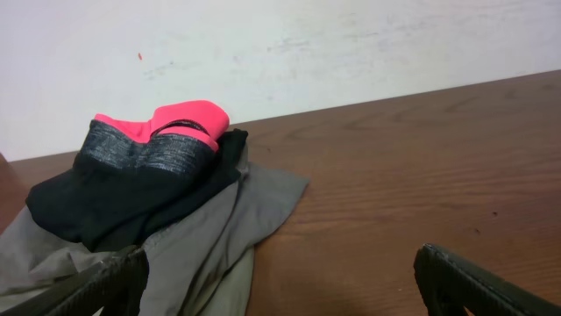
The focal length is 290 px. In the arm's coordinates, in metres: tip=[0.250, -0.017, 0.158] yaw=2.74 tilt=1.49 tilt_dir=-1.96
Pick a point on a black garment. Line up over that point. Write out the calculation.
Black garment: pixel (133, 185)
Going straight down, the gripper lands: below the picture
Error right in the picture ≈ -0.126 m
Error up in the picture ≈ 0.120 m
Picture right, in the arm's axes = (cos(yaw), sin(yaw)) = (cos(2.74), sin(2.74)) = (-0.920, 0.391)
Picture up, in the arm's axes = (-sin(yaw), cos(yaw)) = (-0.391, -0.920)
Move = error right × picture right + error up × picture up = -0.126 × (-0.920, 0.391) + 0.120 × (-0.391, -0.920) = (0.069, -0.160) m
Target = tip + move = (0.250, -0.017) + (0.069, -0.160) = (0.319, -0.177) m
Length of the move = √(0.069² + (-0.160)²) = 0.174 m
Lined up to begin with (within 0.02 m)? 0.174 ≥ 0.02, so no
